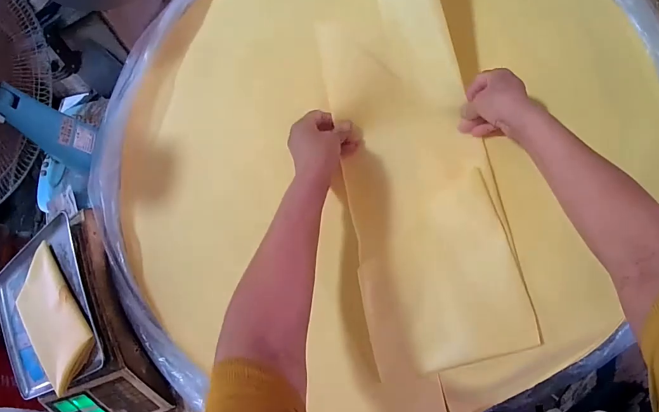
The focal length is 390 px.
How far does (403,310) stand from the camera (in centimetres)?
44.4

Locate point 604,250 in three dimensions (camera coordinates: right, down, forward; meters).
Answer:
(0.224, 0.046, 0.267)

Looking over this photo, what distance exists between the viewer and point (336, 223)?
1.647 ft

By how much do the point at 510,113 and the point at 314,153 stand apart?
0.719ft

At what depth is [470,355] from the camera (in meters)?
0.410

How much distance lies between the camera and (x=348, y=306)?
0.463 meters

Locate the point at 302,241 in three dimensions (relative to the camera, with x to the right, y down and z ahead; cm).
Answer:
(-2.8, 3.6, 39.1)

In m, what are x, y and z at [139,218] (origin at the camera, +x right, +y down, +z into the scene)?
(-0.305, 0.030, 0.570)

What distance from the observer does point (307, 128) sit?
461 mm

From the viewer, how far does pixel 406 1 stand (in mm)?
470

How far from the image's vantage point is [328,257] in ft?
1.619

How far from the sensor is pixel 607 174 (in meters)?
0.277

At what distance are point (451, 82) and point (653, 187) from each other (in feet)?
1.042

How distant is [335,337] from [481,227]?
22.2cm

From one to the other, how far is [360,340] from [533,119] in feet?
1.033

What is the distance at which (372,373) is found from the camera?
434 millimetres

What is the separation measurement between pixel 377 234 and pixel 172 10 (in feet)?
1.804
